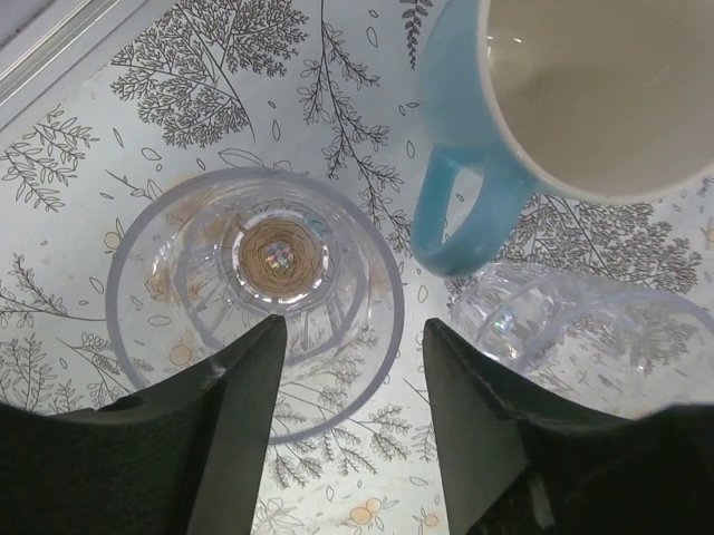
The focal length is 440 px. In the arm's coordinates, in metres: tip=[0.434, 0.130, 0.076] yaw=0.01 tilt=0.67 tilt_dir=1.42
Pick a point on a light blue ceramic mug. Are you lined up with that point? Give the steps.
Light blue ceramic mug: pixel (571, 99)
Spot straight below the gripper: (334, 282)
Offset right in the picture ≈ 0.092 m
Offset up in the picture ≈ 0.081 m
Picture right, in the arm's axes = (cos(yaw), sin(yaw)) = (cos(0.01), sin(0.01)) = (1.000, 0.010)
Picture up, in the arm's axes = (-sin(yaw), cos(yaw)) = (-0.010, 1.000)
Move = offset right · picture right + offset up · picture up = 0.092 · (1.000, 0.010) + 0.081 · (-0.010, 1.000) = (0.091, 0.082) m
New position = tip + move = (0.434, 0.130) + (0.091, 0.082) = (0.525, 0.212) m
Distance to move = √(0.091² + 0.082²) = 0.122 m
Lined up (within 0.02 m)? 0.122 ≥ 0.02, so no
